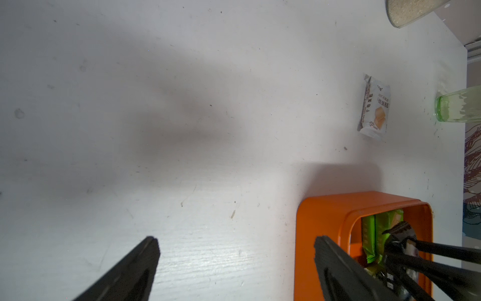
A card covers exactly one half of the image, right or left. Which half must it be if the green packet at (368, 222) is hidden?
right
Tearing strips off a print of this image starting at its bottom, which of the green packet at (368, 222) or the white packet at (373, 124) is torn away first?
the green packet
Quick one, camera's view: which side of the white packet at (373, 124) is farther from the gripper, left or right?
right
